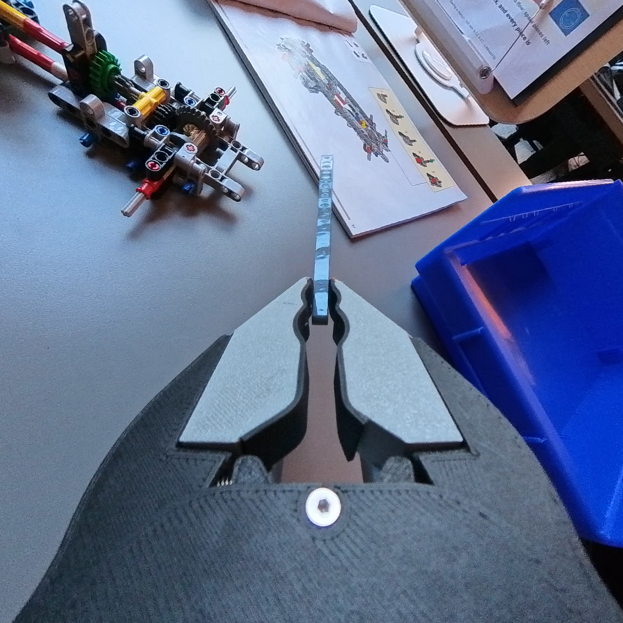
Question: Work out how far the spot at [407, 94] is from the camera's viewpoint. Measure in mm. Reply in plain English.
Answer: The distance between the lens and the spot at [407, 94] is 381 millimeters.

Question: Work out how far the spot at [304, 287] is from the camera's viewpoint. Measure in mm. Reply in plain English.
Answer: The distance between the lens and the spot at [304, 287] is 123 millimeters.

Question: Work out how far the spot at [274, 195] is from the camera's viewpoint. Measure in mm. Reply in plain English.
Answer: The distance between the lens and the spot at [274, 195] is 216 millimeters.

